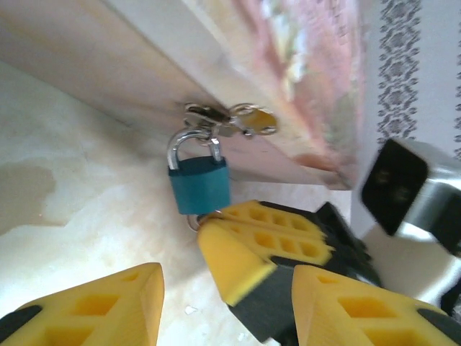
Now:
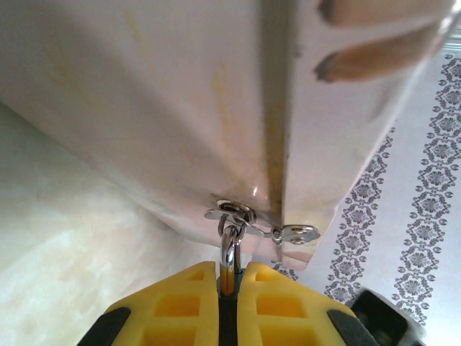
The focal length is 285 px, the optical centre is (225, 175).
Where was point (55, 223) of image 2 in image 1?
[106, 178]
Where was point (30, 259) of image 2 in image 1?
[94, 206]
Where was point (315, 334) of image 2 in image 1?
on the gripper
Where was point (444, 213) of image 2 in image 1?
out of view
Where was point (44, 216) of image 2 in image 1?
[96, 172]
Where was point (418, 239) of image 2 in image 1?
out of view
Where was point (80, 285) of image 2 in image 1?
[144, 231]
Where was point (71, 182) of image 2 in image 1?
[112, 145]
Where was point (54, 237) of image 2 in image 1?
[109, 189]
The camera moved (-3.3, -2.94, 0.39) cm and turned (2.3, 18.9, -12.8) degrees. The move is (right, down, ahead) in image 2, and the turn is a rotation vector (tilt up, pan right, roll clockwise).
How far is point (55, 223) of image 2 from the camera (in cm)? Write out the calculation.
Match in image 1: (106, 178)
Lens distortion: small
Without the rotation = (106, 178) rotated by (-2.3, -18.9, 12.8) degrees = (-25, 147)
Parallax in x = -25 - 55 = -80 px
Pixels from centre = -25 - 225 = -250 px
Depth = (focal length * move right - pixels from centre * move ahead) / parallax = (285 * (-3.3) - (-250) * 0.39) / (-80) = (-940.5 - (-97.5)) / (-80) = -843 / (-80) = 10.5 cm
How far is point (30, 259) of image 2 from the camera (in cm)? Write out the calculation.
Match in image 1: (94, 206)
Lens distortion: small
Without the rotation = (94, 206) rotated by (-2.3, -18.9, 12.8) degrees = (-53, 177)
Parallax in x = -53 - 30 = -83 px
Pixels from centre = -53 - 225 = -278 px
Depth = (focal length * move right - pixels from centre * move ahead) / parallax = (285 * (-3.3) - (-278) * 0.39) / (-83) = (-940.5 - (-108.42)) / (-83) = -832.08 / (-83) = 10.0 cm
